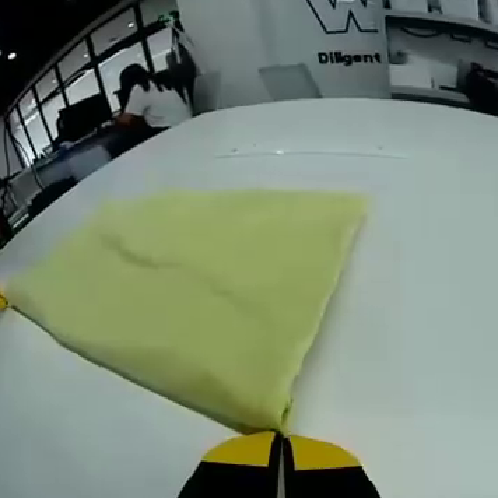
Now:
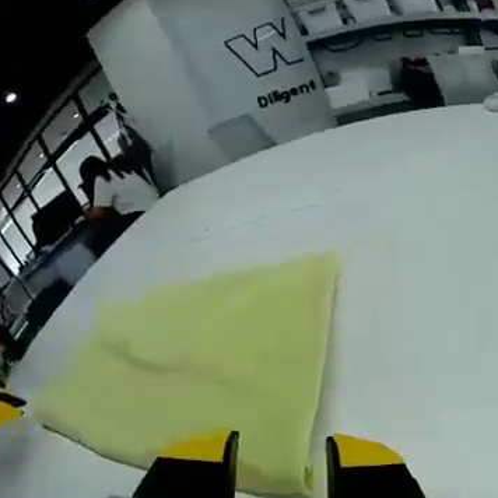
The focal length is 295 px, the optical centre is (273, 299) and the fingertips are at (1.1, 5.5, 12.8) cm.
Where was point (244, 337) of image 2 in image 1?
[250, 250]
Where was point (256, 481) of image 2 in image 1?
[225, 406]
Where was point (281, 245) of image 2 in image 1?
[309, 177]
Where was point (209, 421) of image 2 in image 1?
[195, 329]
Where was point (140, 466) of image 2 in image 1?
[94, 359]
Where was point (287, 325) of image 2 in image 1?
[300, 248]
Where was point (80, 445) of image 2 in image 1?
[41, 329]
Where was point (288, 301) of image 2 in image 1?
[305, 227]
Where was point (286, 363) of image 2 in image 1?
[291, 284]
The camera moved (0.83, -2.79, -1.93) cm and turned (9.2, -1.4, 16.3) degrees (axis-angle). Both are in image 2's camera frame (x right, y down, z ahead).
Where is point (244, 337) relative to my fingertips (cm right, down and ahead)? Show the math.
Match in image 1: (250, 250)
Lens distortion: small
Corrected for the turn = (250, 250) rotated by (-9.2, 1.4, -16.3) degrees = (251, 304)
Shift in y = 304 − 337 = -33 px
Pixels from centre = 304 − 299 = 5 px
Depth = (focal length × move down − pixels from centre × move ahead) ÷ shift = (295 × (-2.79) − 5 × (-1.93)) ÷ (-33) = (-823.05 − (-9.65)) ÷ (-33) = -813.4 ÷ (-33) = 24.6 cm
Right of the camera = (x − centre x) × depth ÷ focal length = (244 − 273) × 24.6 ÷ 295 = -2.4 cm
Down from the camera = (y − centre y) × depth ÷ focal length = (337 − 299) × 24.6 ÷ 295 = 3.2 cm
From the fingertips = (right, down, depth) − fingertips = (-2.4, 3.2, 24.6) − (1.1, 5.5, 12.8) = (-3.5, -2.3, 11.8) cm
Would closing now pinch that exact spot? no
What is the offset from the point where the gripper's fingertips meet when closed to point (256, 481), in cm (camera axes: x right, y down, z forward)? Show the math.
Match in image 1: (225, 406)
Lens distortion: too large to triangulate
Estimated depth ≈ 15.1 cm
Right of the camera ≈ -1.0 cm
Down from the camera ≈ 10.8 cm
From the fingertips = (right, down, depth) − fingertips = (-1.0, 10.8, 15.1) − (1.1, 5.5, 12.8) = (-2.1, 5.3, 2.3) cm
Would closing now pinch that exact spot? no
